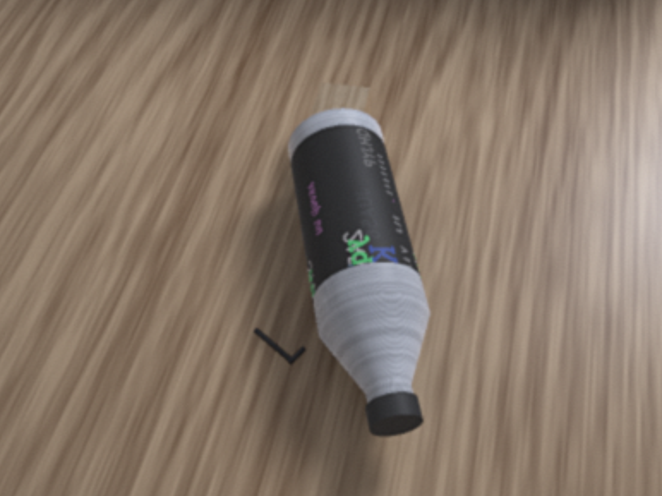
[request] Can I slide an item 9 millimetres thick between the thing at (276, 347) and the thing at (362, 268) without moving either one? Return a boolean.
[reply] true
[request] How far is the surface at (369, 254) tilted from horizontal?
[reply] 5 degrees
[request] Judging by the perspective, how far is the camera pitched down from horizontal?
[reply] 55 degrees
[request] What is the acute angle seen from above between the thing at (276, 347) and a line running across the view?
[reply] 43 degrees
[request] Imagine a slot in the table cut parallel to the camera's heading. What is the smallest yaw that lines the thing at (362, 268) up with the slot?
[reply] 4 degrees
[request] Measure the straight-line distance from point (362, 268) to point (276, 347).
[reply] 86 millimetres
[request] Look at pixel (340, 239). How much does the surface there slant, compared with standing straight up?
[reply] 69 degrees
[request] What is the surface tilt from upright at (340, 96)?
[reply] 90 degrees
